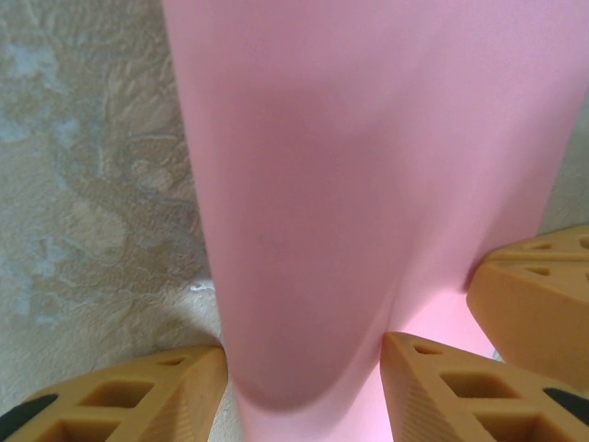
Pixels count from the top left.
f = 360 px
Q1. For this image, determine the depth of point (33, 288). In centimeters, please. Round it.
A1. around 6 centimeters

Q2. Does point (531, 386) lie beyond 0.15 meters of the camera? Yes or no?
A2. no

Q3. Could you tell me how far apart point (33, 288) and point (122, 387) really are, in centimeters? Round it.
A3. around 3 centimeters

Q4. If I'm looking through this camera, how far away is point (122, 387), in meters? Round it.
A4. around 0.07 meters

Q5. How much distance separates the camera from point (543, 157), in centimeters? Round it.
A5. around 8 centimeters

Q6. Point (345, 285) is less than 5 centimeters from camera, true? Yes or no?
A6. no

